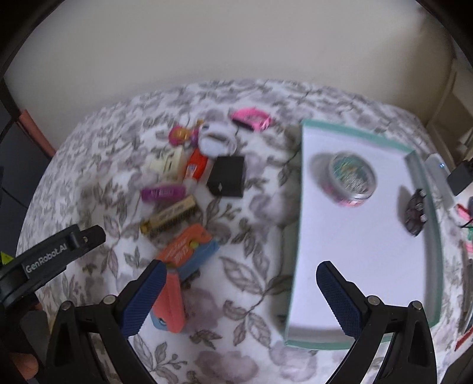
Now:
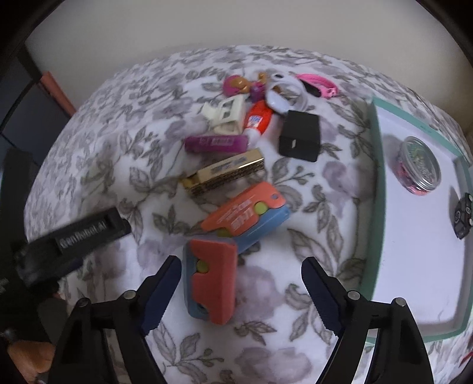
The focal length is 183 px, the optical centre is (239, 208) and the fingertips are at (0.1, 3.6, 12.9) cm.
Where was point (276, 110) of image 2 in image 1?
[208, 156]
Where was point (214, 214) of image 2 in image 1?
[162, 252]
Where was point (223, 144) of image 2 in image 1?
[167, 195]
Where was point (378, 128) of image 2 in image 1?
[303, 153]
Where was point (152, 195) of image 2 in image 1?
[122, 238]
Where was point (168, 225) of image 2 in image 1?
[135, 261]
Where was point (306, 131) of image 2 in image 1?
[230, 173]
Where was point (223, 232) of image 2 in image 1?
[169, 265]
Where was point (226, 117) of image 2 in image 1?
[169, 169]
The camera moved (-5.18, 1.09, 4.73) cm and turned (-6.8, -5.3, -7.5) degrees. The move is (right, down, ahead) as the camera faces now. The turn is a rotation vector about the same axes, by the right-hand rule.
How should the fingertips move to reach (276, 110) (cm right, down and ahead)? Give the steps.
Match in image 1: (208, 156)
Lens distortion: too large to triangulate
Depth ≈ 19.1 cm
Right of the camera ≈ 4.3 cm
Down from the camera ≈ -11.6 cm
Offset = (right, down, depth) - fingertips = (4.3, -11.6, 19.1) - (0.1, 3.6, 12.9) = (4.2, -15.2, 6.2) cm
If I closed now, would that point be between the fingertips? no
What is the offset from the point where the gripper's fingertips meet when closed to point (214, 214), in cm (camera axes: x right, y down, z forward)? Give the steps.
Match in image 1: (162, 252)
Lens distortion: too large to triangulate
Depth ≈ 15.2 cm
Right of the camera = (x - centre x) · depth / focal length = (214 - 239) · 15.2 / 183 = -2.1 cm
Down from the camera = (y - centre y) · depth / focal length = (214 - 208) · 15.2 / 183 = 0.5 cm
Offset = (right, down, depth) - fingertips = (-2.1, 0.5, 15.2) - (0.1, 3.6, 12.9) = (-2.2, -3.1, 2.3) cm
If I closed now, would that point be between the fingertips? no
